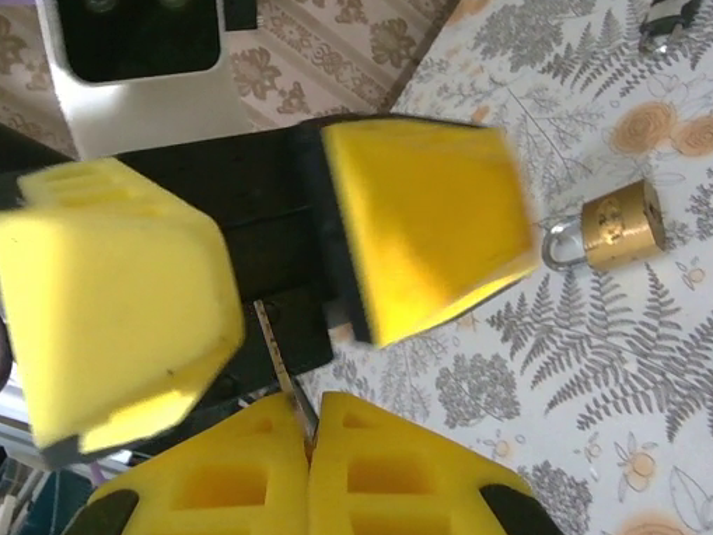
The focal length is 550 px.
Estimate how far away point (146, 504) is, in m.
0.061
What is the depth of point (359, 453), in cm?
7.2
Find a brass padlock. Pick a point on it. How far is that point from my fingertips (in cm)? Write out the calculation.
Where the fingertips would meet: at (307, 425), depth ≈ 9.3 cm
Brass padlock: at (619, 224), depth ≈ 31.2 cm
Ahead = object depth − fingertip depth = 31.2 − 9.3 = 21.9 cm
Right of the fingertips ≈ 18.2 cm
Down from the fingertips ≈ -3.1 cm
Distance = √(ahead² + right² + down²) = √(21.9² + 18.2² + (-3.1)²) = 28.6 cm
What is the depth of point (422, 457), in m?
0.071
